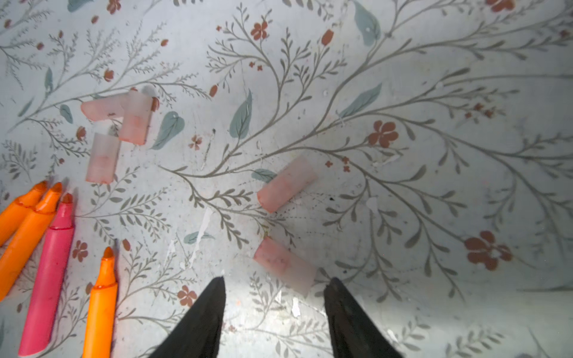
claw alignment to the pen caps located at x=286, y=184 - 1 cm right and 3 cm up
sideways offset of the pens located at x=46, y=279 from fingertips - 18 cm left
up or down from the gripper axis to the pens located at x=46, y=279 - down
